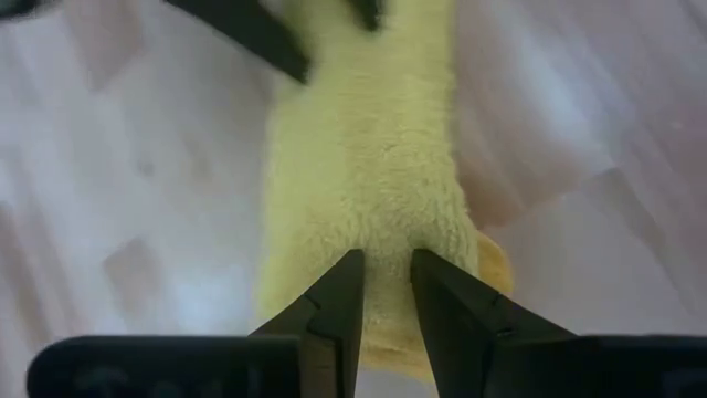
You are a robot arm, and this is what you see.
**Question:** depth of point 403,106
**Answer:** 115 mm

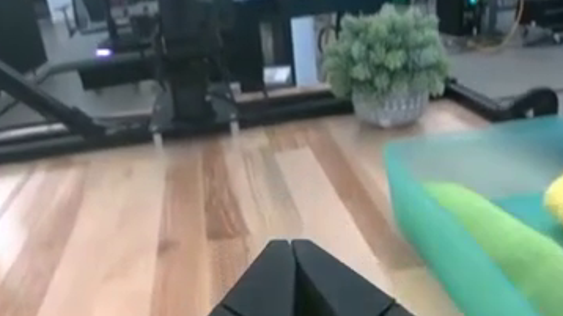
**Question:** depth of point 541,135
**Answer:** 474 mm

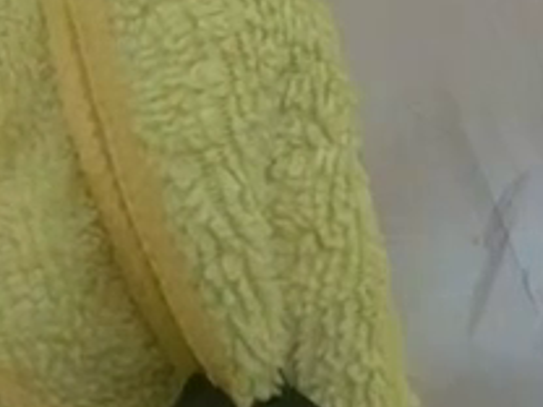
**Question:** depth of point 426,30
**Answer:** 132 mm

